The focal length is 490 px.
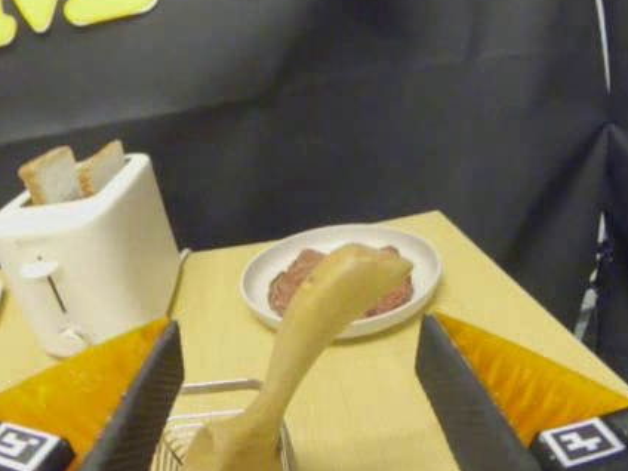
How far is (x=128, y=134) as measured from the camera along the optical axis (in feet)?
2.074

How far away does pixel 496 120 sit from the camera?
0.688 metres

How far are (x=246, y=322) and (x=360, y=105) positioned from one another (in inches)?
15.46

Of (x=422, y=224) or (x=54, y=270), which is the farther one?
(x=422, y=224)

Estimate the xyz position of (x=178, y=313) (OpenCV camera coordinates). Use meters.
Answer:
(-0.137, 0.095, 0.472)

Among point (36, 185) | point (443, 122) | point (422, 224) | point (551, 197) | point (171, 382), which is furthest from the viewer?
point (551, 197)

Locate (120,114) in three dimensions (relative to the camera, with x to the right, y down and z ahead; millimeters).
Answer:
(-280, -189, 621)

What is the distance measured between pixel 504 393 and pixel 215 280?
1.483ft

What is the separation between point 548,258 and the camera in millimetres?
829

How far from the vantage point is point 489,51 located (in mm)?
642

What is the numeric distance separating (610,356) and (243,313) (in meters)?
0.851

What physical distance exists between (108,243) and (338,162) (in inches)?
15.79

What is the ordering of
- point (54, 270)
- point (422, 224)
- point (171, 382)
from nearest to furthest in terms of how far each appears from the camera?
point (171, 382), point (54, 270), point (422, 224)

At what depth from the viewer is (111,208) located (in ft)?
1.221

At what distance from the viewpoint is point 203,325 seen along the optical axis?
1.462ft

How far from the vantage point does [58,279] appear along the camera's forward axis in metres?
0.354

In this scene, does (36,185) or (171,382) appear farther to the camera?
(36,185)

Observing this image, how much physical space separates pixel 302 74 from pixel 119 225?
381mm

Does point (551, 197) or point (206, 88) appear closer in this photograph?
point (206, 88)

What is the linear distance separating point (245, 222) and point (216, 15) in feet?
1.144

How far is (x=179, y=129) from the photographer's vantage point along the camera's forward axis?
2.093ft

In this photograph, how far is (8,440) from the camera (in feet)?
0.233

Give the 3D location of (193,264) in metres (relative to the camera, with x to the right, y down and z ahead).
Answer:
(-0.148, 0.044, 0.574)
